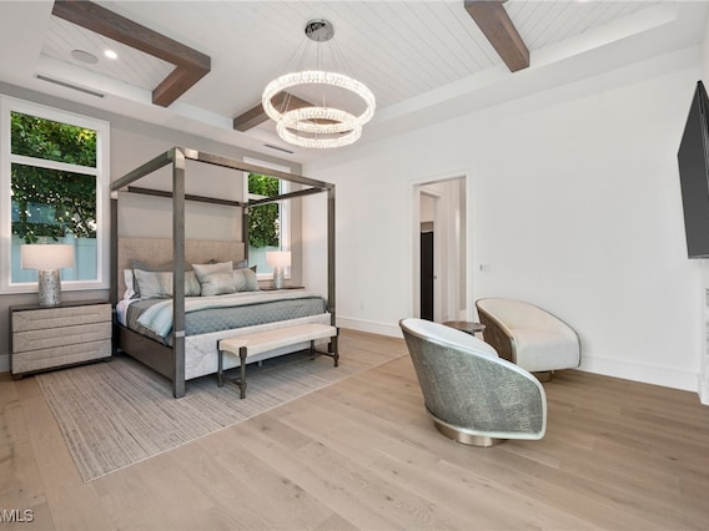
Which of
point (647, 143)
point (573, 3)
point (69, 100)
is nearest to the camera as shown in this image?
point (573, 3)

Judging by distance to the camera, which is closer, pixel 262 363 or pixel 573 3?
pixel 573 3

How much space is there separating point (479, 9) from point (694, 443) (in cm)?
333

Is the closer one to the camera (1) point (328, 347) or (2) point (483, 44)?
(2) point (483, 44)

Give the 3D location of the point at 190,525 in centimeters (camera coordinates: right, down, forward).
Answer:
(-73, 115, 146)

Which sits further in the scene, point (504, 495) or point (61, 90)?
point (61, 90)

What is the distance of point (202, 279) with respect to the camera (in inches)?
171

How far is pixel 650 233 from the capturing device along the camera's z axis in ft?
10.6

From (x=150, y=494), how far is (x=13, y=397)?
7.23ft

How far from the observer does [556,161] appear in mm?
3737

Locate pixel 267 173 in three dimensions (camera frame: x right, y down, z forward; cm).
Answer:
(-91, -96, 348)

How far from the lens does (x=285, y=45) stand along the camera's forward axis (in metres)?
3.22

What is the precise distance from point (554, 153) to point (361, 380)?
10.6ft

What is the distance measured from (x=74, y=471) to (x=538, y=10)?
458 centimetres

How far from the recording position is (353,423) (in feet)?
7.95

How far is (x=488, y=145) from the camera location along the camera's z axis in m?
4.24

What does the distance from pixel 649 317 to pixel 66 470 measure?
466cm

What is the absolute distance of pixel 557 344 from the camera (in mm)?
3162

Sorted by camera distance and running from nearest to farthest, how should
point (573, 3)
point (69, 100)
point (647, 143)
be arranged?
point (573, 3), point (647, 143), point (69, 100)

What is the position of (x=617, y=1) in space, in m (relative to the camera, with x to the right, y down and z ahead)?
(2.10, -2.11, 2.73)

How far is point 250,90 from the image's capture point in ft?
13.4

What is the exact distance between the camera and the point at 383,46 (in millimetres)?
3268

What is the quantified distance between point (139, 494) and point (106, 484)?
0.22 m
